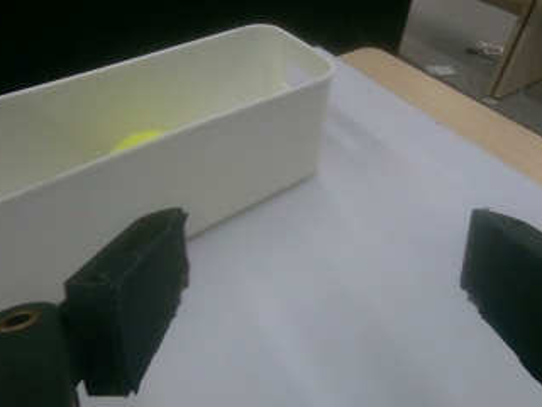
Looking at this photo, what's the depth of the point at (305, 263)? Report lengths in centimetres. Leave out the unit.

25.5

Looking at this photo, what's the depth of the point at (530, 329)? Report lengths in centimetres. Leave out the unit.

7.1

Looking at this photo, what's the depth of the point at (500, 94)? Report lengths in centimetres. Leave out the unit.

153.8

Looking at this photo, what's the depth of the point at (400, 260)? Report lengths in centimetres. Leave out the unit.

25.3

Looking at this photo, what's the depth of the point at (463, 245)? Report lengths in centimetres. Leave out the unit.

25.9

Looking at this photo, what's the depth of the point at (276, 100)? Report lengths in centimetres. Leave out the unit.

22.6

